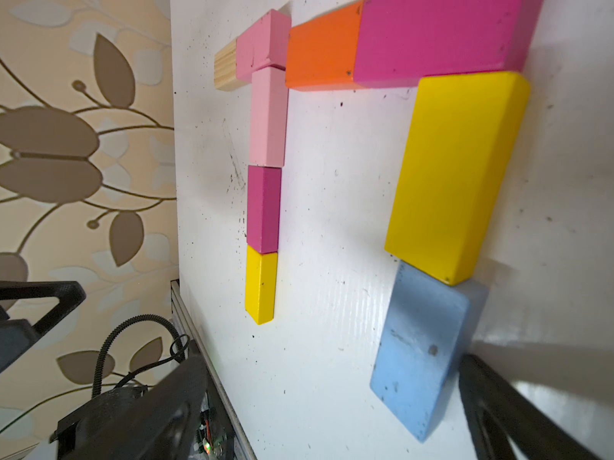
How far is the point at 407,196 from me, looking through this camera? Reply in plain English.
Measured from the camera, the point at 407,196 is 9 centimetres away.
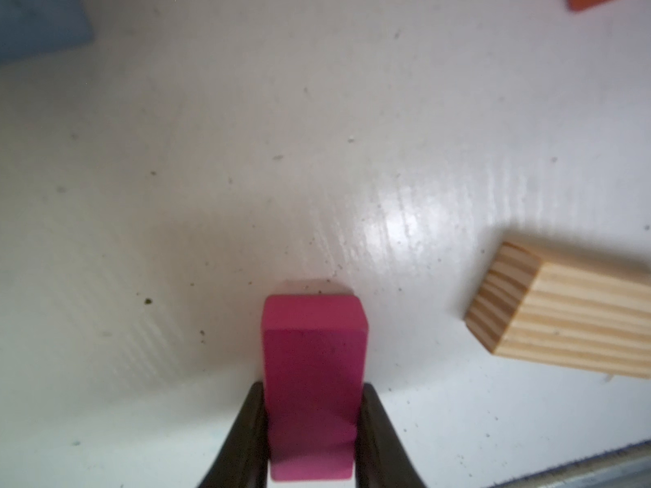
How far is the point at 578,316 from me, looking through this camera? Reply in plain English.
Measured from the camera, the point at 578,316 is 8 centimetres away.
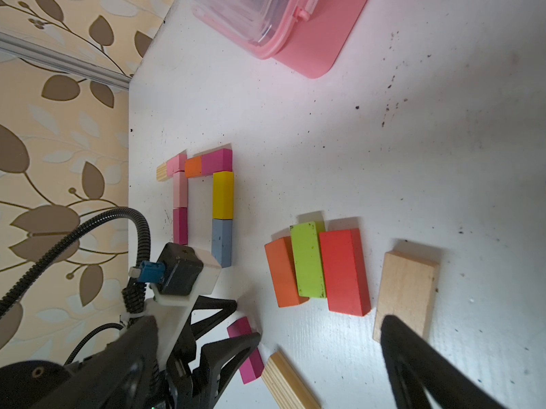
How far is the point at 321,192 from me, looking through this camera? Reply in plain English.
Measured from the camera, the point at 321,192 is 21 centimetres away.
